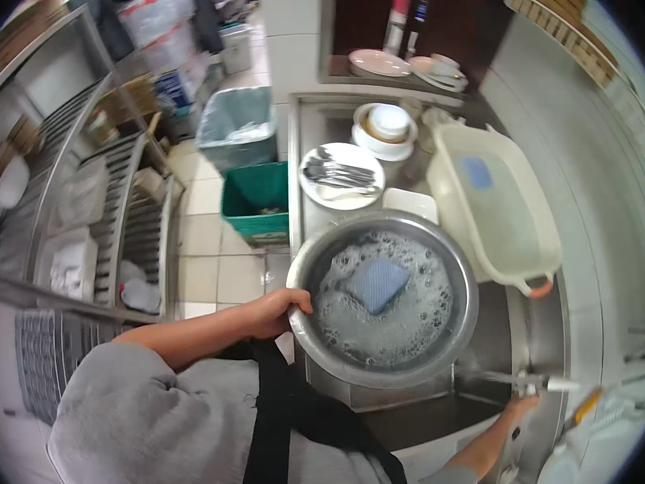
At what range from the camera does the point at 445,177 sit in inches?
20.57

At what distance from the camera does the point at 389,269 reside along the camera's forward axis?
1.409ft

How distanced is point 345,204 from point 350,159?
0.156m

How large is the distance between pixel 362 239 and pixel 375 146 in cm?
35.9

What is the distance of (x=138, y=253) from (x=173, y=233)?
37.2 centimetres

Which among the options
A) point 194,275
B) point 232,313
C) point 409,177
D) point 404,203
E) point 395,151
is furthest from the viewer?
point 194,275

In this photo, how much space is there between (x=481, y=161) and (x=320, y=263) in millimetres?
528

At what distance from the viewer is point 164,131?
4.603 ft

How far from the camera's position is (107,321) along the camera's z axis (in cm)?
68.6

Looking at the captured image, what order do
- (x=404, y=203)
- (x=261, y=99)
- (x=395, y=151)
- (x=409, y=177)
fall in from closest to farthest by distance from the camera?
(x=404, y=203) → (x=395, y=151) → (x=409, y=177) → (x=261, y=99)

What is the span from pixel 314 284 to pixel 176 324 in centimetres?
23.9

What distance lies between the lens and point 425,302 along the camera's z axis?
39.5 cm

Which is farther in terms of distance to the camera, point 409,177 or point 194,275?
point 194,275

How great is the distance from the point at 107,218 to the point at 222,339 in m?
0.954

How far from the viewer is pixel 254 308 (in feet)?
1.071

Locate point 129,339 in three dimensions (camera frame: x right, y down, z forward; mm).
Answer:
(-281, 141, 259)

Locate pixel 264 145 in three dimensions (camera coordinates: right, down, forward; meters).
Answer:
(-0.250, -0.424, 1.002)

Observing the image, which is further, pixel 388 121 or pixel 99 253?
pixel 99 253

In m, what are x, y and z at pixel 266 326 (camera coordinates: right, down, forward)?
(-0.079, 0.120, 0.334)

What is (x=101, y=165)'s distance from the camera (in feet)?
2.532

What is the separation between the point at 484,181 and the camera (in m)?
0.558

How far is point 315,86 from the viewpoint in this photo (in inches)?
29.69

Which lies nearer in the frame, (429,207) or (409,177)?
(429,207)
